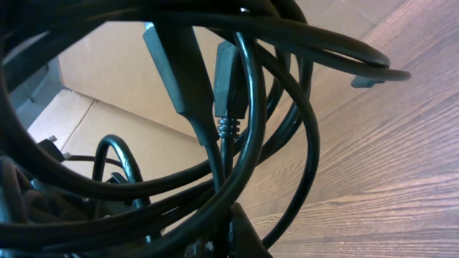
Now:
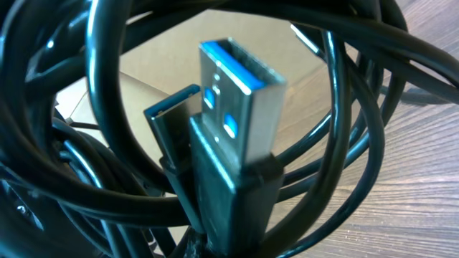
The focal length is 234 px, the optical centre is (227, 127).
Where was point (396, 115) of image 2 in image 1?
[373, 127]
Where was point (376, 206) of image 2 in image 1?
[365, 215]
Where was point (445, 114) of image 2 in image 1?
[413, 122]
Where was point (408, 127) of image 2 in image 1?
[384, 137]
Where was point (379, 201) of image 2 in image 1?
[367, 209]
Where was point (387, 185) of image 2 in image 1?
[372, 193]
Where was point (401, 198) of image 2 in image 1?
[386, 205]
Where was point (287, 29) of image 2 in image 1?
hidden
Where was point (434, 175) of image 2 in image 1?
[411, 179]
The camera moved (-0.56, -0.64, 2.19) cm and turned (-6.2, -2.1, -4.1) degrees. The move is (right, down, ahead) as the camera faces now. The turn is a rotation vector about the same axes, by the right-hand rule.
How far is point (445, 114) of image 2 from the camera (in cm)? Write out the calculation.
Same point in image 1: (413, 122)
Lens distortion: small
Corrected for the turn = (413, 122) rotated by (6.2, 2.1, 4.1) degrees = (429, 110)
Parallax in x = 429 - 445 = -16 px
Pixels from centre = 429 - 227 = 202 px
Depth = (focal length * move right - pixels from centre * move ahead) / parallax = (234 * (-0.56) - 202 * 2.19) / (-16) = (-131.04 - 442.38) / (-16) = -573.42 / (-16) = 35.8 cm
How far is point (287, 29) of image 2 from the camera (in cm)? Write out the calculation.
Same point in image 1: hidden, so can't triangulate
Depth by eye ~ 61.7 cm
